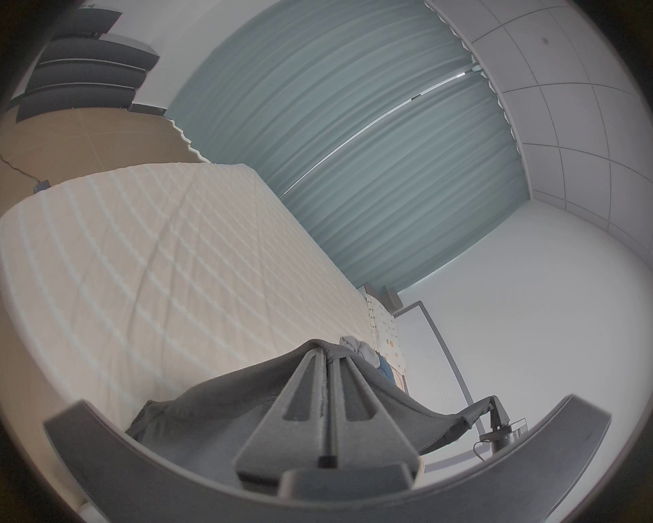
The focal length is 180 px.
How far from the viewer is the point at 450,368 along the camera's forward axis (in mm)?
1019

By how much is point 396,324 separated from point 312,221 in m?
1.35

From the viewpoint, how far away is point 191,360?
28.5 centimetres

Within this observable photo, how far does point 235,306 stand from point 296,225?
0.90 m

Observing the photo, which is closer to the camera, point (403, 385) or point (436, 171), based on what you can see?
point (403, 385)

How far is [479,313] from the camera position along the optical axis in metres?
1.17

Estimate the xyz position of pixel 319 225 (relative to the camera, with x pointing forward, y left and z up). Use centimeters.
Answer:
(167.0, 5.4, 34.0)

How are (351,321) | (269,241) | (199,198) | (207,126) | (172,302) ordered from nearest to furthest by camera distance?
(172,302), (199,198), (269,241), (351,321), (207,126)

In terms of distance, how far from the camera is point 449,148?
1255 millimetres

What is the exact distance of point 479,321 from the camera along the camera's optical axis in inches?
44.23

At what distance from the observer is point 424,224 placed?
1626mm

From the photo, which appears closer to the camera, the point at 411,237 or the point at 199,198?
the point at 199,198

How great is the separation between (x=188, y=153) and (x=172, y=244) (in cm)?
161.6

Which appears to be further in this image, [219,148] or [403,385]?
[219,148]

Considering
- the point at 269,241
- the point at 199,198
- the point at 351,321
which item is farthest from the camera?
the point at 351,321

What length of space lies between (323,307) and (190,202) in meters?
0.77

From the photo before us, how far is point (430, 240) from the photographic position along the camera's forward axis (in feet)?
5.63

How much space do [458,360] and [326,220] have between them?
1.64 m

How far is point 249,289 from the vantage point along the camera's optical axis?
0.56 meters

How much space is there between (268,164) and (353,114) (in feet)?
2.79

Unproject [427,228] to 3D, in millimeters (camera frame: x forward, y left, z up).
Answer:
(1646, -1053, 338)

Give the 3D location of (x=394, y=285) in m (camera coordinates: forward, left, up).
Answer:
(2.012, -0.826, -0.291)

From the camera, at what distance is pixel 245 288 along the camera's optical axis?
54.3cm
